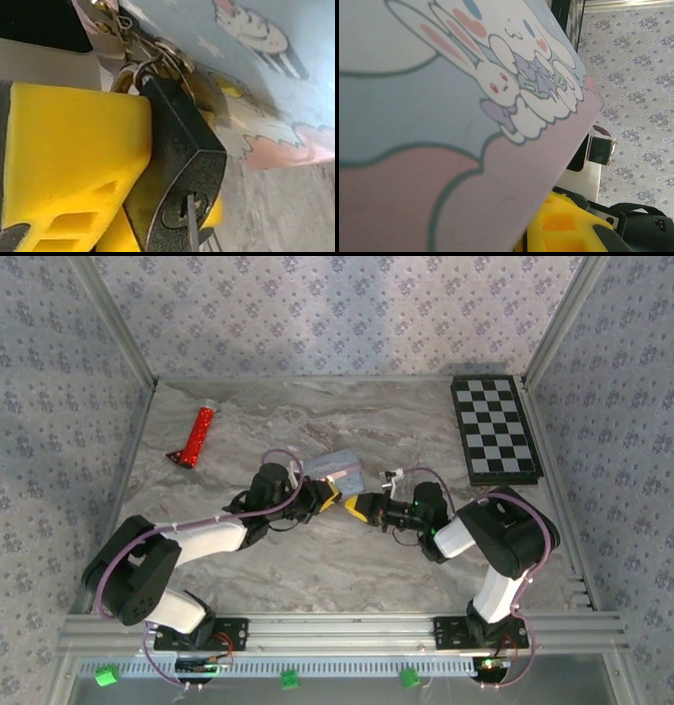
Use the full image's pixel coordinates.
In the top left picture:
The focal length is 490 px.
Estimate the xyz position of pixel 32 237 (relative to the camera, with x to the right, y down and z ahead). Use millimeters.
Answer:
(-31, 26, 116)

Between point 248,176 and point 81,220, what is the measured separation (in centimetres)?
39.6

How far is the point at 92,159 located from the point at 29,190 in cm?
1.5

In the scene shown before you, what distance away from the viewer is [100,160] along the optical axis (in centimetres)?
10.7

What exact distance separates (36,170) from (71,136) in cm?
1.0

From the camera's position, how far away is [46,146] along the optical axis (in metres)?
0.108

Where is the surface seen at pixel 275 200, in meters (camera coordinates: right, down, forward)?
(0.090, 0.062, 0.408)

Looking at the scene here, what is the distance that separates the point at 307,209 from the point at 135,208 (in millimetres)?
244

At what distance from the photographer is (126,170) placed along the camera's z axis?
10.8cm

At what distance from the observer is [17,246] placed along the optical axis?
11.9cm

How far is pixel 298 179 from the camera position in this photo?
353mm

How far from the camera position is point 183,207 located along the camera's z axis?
109 millimetres

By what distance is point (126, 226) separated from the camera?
128 mm

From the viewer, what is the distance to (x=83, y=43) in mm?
185

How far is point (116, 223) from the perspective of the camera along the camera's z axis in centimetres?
13.2

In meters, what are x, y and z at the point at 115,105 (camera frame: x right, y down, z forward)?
(-0.011, -0.005, 0.110)
